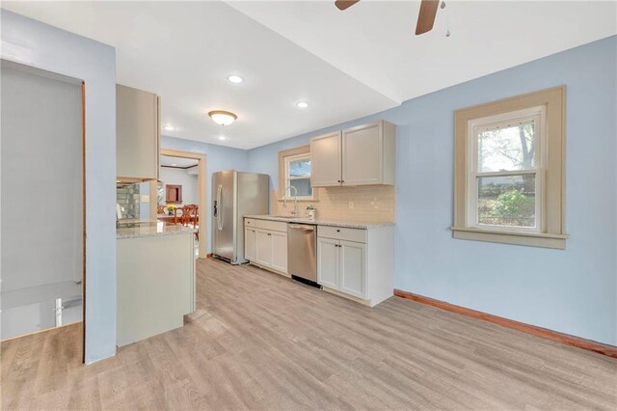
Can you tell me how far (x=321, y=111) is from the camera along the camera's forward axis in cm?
349

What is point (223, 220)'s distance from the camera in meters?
4.98

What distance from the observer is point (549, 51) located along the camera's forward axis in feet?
7.26

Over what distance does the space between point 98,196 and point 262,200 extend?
11.3 ft

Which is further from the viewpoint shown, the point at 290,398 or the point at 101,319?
the point at 101,319

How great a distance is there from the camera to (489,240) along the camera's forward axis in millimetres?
2578

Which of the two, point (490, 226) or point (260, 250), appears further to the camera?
point (260, 250)

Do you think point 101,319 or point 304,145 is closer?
point 101,319

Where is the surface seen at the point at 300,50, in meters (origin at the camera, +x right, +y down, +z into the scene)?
(-0.07, -1.26, 2.05)

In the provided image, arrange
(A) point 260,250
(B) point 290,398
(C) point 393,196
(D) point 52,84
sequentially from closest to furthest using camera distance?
(B) point 290,398 → (D) point 52,84 → (C) point 393,196 → (A) point 260,250

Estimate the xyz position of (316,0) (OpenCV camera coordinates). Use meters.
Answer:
(0.06, -1.56, 1.92)

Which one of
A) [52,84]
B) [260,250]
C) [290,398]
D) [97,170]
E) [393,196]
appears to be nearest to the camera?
[290,398]

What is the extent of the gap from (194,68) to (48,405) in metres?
2.61

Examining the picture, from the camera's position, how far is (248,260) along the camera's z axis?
4.86 m

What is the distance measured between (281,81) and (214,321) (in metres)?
2.53

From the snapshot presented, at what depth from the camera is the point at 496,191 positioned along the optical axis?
263 cm

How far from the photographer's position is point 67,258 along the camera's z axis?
2.42 m

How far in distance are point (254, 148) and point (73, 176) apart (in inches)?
146

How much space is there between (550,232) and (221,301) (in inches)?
134

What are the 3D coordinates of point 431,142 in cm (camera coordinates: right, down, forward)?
(147, -76, 301)

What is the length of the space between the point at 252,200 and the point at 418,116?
10.9 ft

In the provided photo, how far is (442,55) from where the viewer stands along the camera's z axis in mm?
2539

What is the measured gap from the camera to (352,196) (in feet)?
12.8
